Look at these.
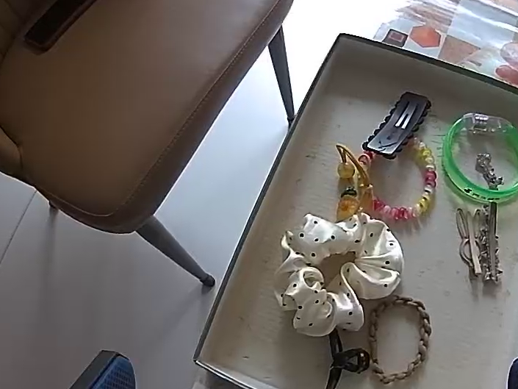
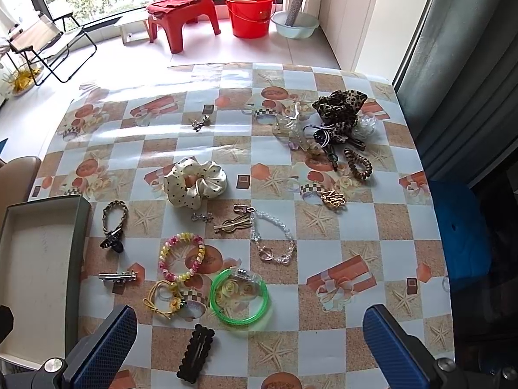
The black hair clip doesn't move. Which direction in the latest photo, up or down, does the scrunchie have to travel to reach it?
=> Down
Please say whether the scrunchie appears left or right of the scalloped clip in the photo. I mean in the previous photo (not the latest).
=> Left
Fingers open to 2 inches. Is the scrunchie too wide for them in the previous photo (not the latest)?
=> Yes
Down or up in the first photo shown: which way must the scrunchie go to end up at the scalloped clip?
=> Up
